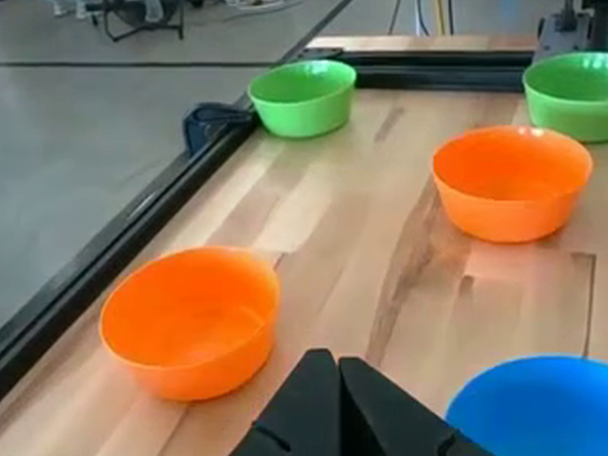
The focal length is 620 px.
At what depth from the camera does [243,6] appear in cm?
451.8

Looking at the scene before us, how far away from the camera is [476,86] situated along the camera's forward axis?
711 mm

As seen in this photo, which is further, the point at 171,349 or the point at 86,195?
the point at 86,195

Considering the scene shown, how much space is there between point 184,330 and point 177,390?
0.229ft

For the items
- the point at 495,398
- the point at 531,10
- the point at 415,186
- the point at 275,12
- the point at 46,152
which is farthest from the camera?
the point at 275,12

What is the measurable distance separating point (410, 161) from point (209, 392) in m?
0.322

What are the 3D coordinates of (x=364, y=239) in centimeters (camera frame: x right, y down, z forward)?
(5.0, 1.0, 51.0)

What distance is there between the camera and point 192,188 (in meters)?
0.612

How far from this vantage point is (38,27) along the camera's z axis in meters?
4.824

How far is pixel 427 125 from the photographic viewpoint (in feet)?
2.159

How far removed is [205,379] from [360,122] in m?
0.401

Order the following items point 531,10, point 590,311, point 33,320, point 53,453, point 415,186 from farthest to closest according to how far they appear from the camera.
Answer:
point 531,10 → point 415,186 → point 33,320 → point 590,311 → point 53,453

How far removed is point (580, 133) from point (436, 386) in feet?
1.067

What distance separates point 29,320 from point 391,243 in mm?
288

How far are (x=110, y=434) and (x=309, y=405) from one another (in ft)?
1.106

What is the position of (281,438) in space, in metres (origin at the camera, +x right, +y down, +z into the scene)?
(-0.003, 0.025, 0.071)

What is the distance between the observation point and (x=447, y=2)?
1.327 meters

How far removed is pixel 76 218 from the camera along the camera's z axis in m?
2.429

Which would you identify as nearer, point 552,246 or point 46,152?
point 552,246

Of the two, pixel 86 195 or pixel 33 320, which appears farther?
pixel 86 195

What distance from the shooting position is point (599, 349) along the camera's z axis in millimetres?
380

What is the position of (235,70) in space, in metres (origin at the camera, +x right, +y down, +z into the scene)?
(-0.385, -0.875, 3.504)

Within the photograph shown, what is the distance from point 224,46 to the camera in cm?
388.8
